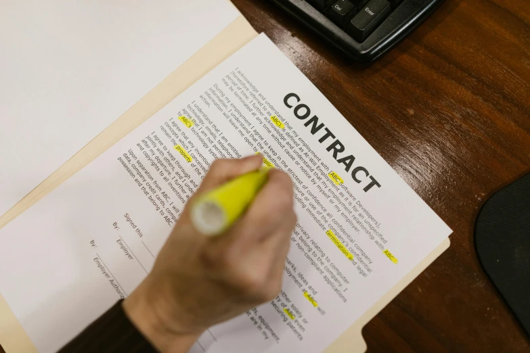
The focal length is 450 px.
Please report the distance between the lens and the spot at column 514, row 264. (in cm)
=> roughly 42.0 centimetres
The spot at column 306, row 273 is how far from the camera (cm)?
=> roughly 42.4 centimetres
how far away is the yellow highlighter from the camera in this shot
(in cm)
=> roughly 28.4 centimetres
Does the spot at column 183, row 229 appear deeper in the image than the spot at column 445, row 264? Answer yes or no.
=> no
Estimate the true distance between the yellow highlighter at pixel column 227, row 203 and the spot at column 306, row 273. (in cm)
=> roughly 17.1 centimetres
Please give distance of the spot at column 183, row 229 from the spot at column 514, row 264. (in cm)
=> roughly 30.9 centimetres
